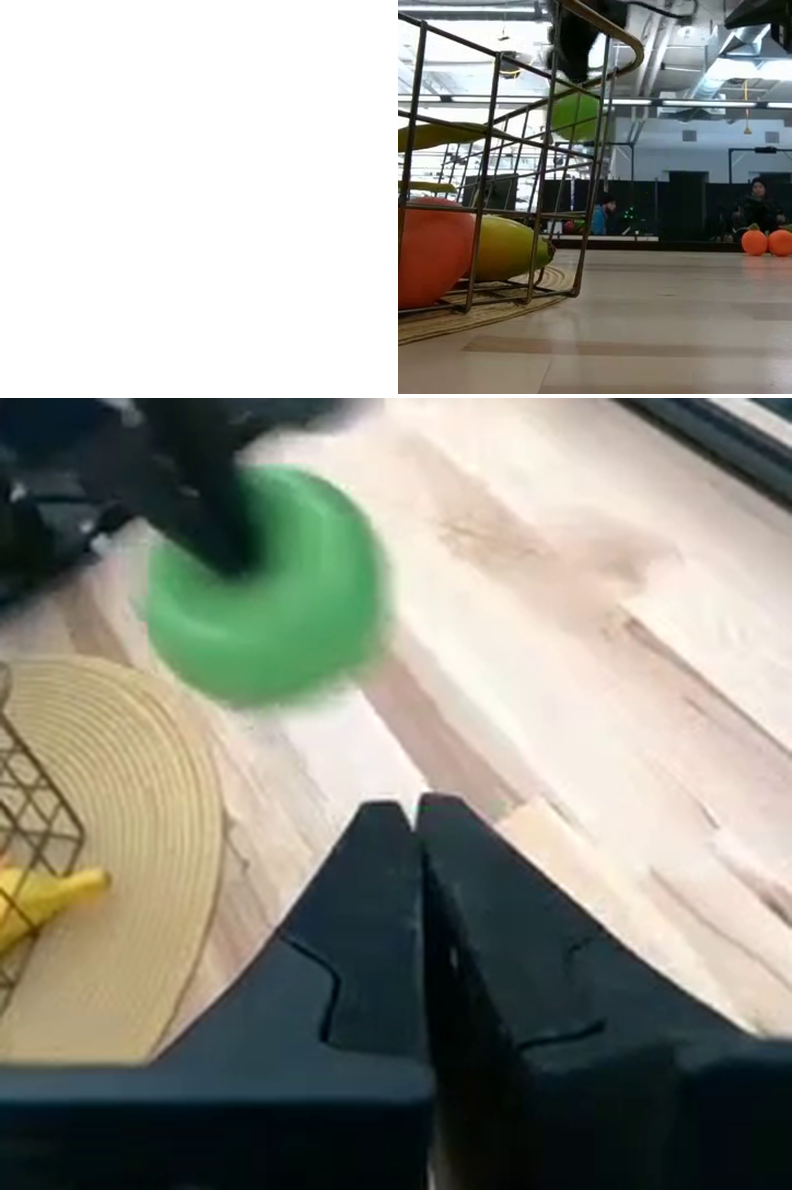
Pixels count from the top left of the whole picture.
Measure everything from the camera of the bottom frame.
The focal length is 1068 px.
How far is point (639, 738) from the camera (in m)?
0.487
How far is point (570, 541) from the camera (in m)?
0.582
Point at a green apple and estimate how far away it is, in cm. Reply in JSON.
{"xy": [270, 586], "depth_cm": 32.1}
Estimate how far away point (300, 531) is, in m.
0.323
